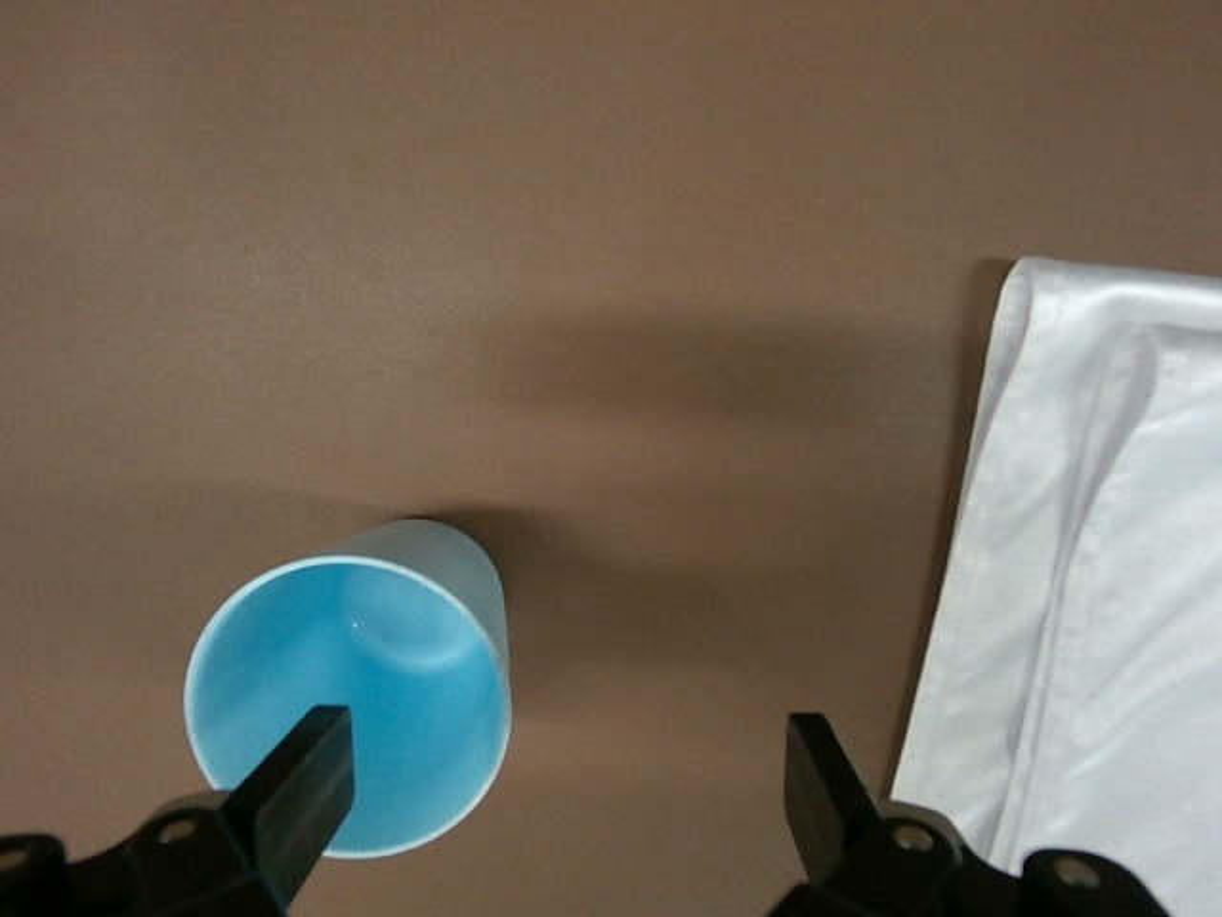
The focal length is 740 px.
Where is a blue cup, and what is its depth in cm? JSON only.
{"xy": [384, 625], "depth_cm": 25.5}
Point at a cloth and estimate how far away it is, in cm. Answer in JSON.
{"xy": [1066, 721], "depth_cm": 27.3}
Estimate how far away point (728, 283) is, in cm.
24.4
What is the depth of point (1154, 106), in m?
0.242
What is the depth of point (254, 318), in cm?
23.7
